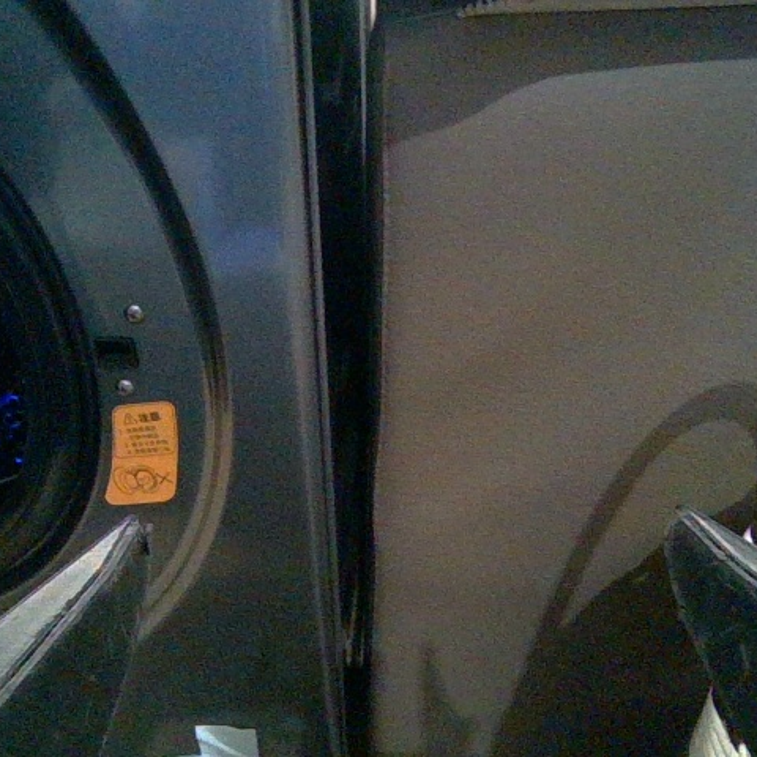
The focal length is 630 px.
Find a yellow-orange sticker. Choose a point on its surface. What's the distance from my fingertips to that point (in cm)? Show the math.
Where the fingertips would meet: pixel (390, 527), depth ≈ 10.0 cm
Yellow-orange sticker: pixel (145, 434), depth ≈ 29.9 cm
Ahead = object depth − fingertip depth = 29.9 − 10.0 = 19.9 cm
Right of the fingertips ≈ -10.1 cm
Down from the fingertips ≈ 0.1 cm
Distance = √(ahead² + right² + down²) = √(19.9² + (-10.1)² + 0.1²) = 22.3 cm
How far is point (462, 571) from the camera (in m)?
0.339
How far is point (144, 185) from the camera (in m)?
0.239
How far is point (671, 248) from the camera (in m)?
0.249
